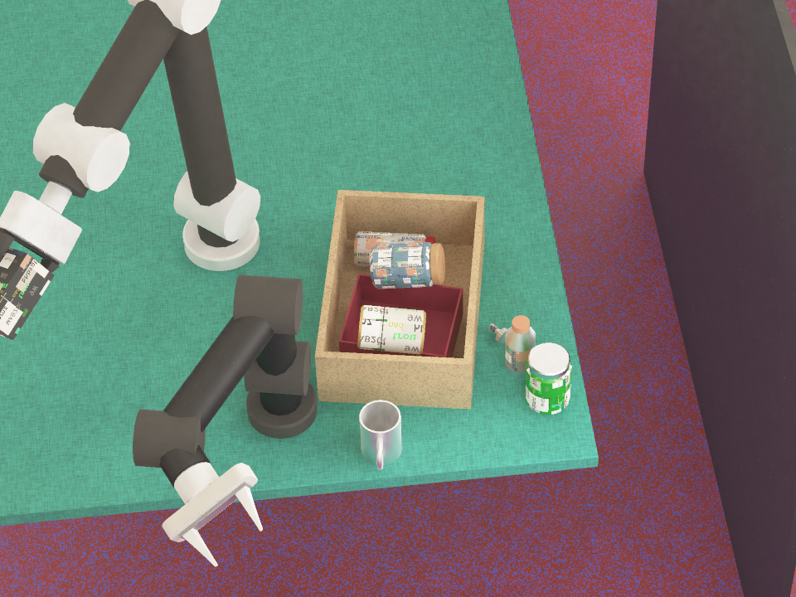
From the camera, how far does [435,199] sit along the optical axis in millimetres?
4139

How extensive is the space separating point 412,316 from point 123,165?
550 millimetres

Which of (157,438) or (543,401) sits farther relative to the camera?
(543,401)

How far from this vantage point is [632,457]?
4.863 m

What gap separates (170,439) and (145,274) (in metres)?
0.626

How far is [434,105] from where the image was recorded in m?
4.458

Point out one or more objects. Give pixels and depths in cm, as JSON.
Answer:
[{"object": "jar", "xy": [548, 378], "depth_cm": 389.9}, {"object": "can", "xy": [391, 329], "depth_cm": 392.6}]

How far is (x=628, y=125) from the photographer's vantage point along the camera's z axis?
548.2 cm

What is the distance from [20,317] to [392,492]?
1.324m

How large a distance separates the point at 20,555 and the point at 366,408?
1.159m

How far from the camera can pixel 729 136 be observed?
4.347m

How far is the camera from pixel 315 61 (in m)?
4.543

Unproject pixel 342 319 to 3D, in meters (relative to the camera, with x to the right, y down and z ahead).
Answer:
(-0.096, 0.037, 4.118)

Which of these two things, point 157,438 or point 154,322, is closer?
point 157,438

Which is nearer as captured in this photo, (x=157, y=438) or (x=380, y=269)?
(x=157, y=438)

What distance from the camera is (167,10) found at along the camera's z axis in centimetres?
369.0

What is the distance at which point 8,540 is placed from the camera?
4.766m

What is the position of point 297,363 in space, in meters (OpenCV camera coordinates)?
(-0.165, 0.107, 3.853)
